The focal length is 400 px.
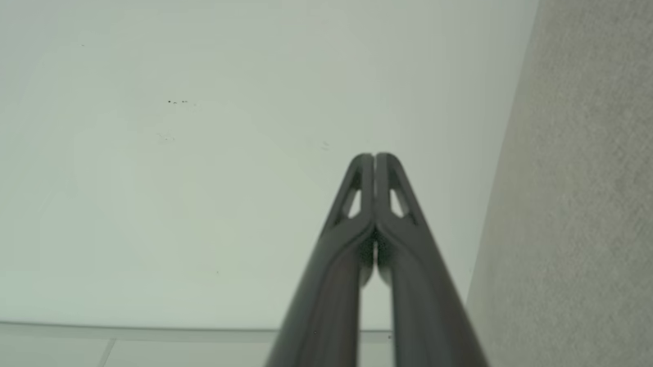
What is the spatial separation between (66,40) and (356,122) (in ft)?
1.490

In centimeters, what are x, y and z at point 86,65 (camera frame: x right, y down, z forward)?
(-36.6, -18.1, 63.6)

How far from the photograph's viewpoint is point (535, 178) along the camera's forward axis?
316 mm

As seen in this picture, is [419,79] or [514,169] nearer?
[514,169]

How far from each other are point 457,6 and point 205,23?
14.55 inches

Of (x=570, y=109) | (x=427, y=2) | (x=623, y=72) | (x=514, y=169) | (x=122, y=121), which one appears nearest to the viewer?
(x=623, y=72)

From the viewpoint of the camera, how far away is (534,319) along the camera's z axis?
323mm

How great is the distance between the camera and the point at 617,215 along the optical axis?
0.203 m

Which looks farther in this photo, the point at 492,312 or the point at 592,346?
the point at 492,312

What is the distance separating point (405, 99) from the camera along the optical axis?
2.120ft

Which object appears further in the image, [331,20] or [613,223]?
[331,20]

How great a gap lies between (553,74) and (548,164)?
6.8cm

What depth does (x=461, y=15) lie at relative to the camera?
54.5cm

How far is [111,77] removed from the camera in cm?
64.3

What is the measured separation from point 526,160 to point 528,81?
71 millimetres

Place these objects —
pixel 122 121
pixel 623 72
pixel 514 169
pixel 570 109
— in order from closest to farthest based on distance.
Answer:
1. pixel 623 72
2. pixel 570 109
3. pixel 514 169
4. pixel 122 121

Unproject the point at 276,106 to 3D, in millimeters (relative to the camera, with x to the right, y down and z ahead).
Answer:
(-82, -129, 668)

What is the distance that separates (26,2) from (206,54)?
25.3cm

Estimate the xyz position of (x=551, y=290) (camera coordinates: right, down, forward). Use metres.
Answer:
(0.166, 0.079, 0.288)

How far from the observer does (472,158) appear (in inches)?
28.03

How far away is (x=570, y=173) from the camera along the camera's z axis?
0.252 metres

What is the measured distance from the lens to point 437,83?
0.620 meters

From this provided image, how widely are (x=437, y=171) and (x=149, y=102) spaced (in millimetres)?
505
